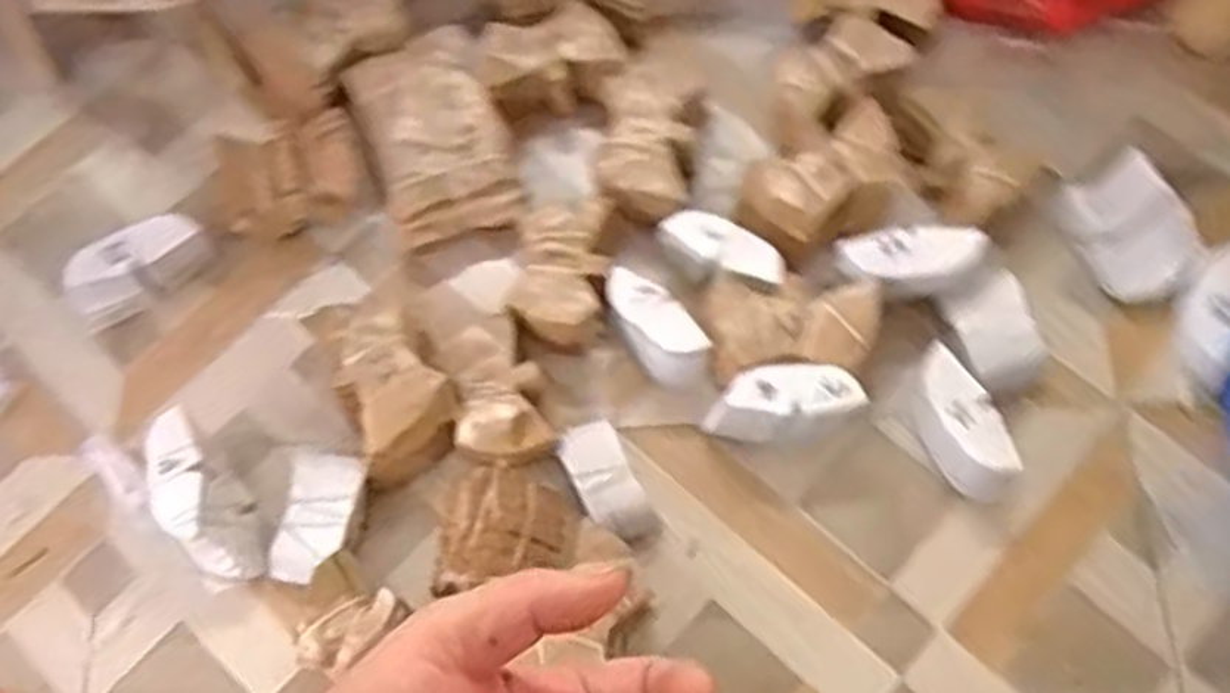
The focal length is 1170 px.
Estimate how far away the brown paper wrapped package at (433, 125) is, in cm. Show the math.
Opposite edges: (406, 44), (472, 232)
True span ≈ 25.9 cm
Apparent span = √((472 − 406)² + (232 − 44)²) = 199 px
Distance from the camera = focal length × true span ÷ apparent span = 1170 × 25.9 ÷ 199 = 152.3 cm
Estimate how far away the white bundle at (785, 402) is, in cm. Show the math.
Opposite edges: (709, 409), (868, 401)
True span ≈ 18.1 cm
Apparent span = √((868 − 709)² + (409 − 401)²) = 159 px
Distance from the camera = focal length × true span ÷ apparent span = 1170 × 18.1 ÷ 159 = 133.2 cm
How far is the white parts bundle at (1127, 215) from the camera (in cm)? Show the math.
Opposite edges: (1087, 173), (1172, 295)
True span ≈ 18.1 cm
Apparent span = √((1172 − 1087)² + (295 − 173)²) = 149 px
Distance from the camera = focal length × true span ÷ apparent span = 1170 × 18.1 ÷ 149 = 142.1 cm
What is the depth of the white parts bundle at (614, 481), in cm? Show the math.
Opposite edges: (578, 425), (635, 543)
True span ≈ 15.0 cm
Apparent span = √((635 − 578)² + (543 − 425)²) = 131 px
Distance from the camera = focal length × true span ÷ apparent span = 1170 × 15.0 ÷ 131 = 134.0 cm
